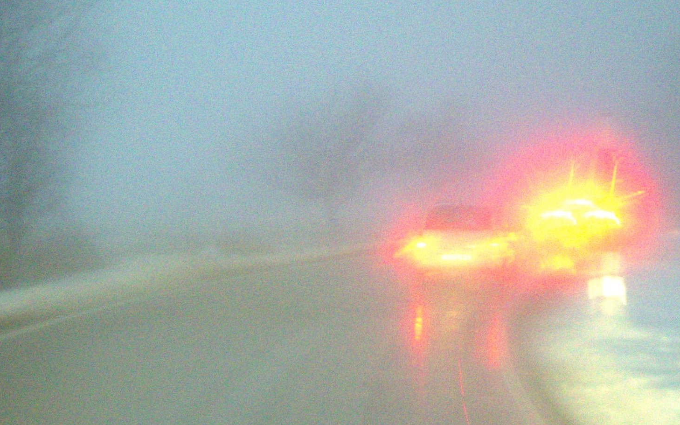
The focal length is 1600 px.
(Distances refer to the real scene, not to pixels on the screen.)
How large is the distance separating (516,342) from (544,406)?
5007mm

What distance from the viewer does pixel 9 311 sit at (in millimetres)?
18650

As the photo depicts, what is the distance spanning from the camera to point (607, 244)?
51.0 feet

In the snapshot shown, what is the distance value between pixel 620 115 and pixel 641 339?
2.15 metres

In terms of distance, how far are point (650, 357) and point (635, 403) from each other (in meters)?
2.37

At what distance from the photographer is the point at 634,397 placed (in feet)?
36.9

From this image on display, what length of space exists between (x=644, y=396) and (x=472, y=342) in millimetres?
15471

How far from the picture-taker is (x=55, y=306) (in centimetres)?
1987

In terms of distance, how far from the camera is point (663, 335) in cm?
1528

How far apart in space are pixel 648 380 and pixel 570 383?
208 cm

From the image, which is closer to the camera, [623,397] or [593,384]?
[623,397]

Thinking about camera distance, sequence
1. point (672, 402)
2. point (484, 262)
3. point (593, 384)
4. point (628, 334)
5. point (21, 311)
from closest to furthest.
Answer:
point (672, 402) → point (593, 384) → point (628, 334) → point (21, 311) → point (484, 262)

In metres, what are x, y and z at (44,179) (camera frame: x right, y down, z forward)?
(-5.05, -0.56, 27.22)

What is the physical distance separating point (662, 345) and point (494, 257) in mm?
11368

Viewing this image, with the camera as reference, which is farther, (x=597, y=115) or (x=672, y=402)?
(x=597, y=115)

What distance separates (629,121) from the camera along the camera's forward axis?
15447mm

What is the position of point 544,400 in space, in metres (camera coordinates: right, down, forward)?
(1.55, 1.41, 12.16)

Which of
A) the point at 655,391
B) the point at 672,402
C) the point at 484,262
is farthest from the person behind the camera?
the point at 484,262

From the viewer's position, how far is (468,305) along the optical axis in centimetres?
2662

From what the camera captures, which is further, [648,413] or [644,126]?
[644,126]

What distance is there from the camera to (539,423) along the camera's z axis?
10982mm

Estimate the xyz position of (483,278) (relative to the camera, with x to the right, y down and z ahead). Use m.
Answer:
(2.38, 1.09, 26.61)

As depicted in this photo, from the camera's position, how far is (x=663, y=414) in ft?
33.3
